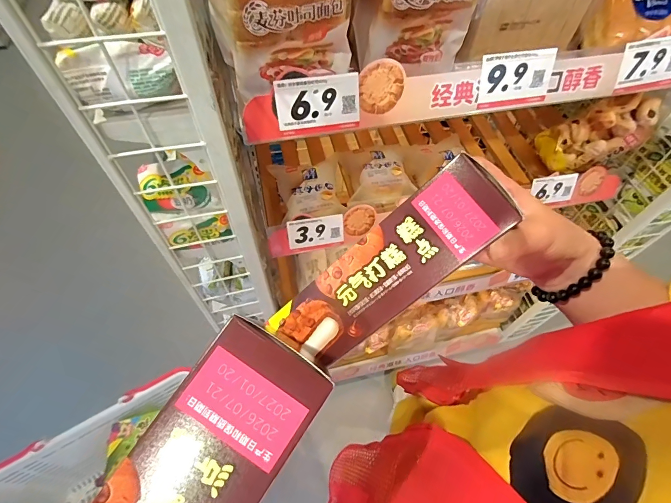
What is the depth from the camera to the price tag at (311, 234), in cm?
62.1
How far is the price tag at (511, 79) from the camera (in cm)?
44.7
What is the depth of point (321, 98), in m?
0.411
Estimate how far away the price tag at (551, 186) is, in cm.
68.7
